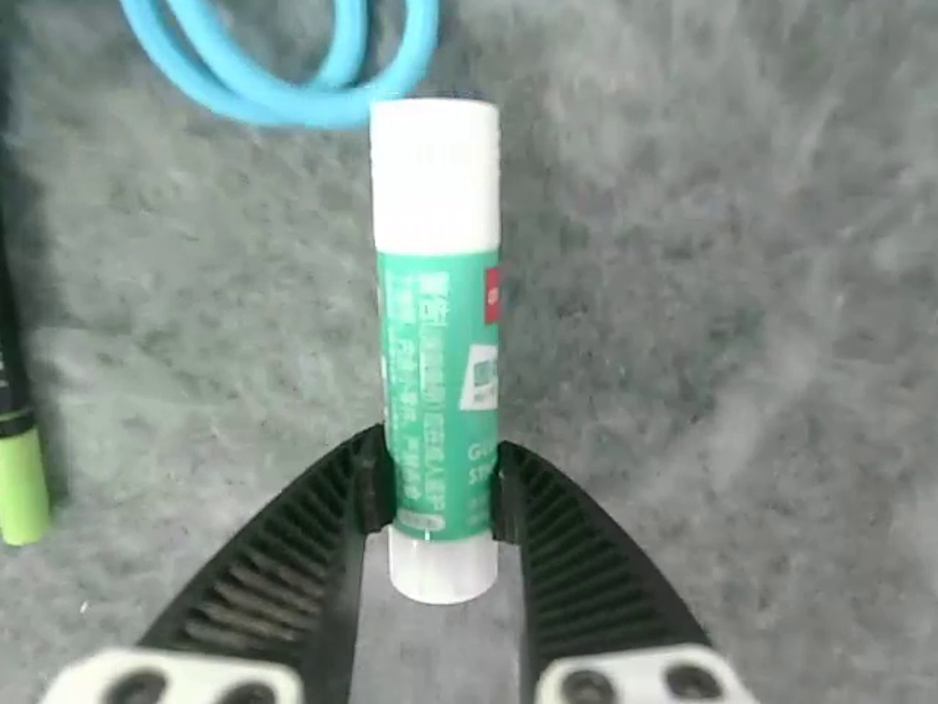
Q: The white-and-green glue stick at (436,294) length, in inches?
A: 4 inches
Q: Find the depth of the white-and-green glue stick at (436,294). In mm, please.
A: 105 millimeters
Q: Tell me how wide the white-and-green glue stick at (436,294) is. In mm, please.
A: 20 millimeters
